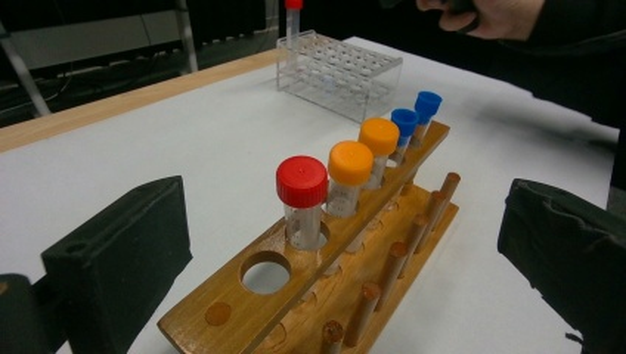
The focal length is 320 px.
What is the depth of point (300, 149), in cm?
36.9
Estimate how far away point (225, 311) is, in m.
0.128
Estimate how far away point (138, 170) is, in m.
0.322
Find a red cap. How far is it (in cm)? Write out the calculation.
Pixel: (300, 171)
Edges: (276, 182), (327, 182)
Apparent span = 327 − 276 = 51 px
True span ≈ 1.9 cm
Depth = focal length × true span / apparent span = 320 × 1.9 / 51 = 11.9 cm
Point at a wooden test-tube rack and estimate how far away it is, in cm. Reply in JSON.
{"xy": [226, 320], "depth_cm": 12.5}
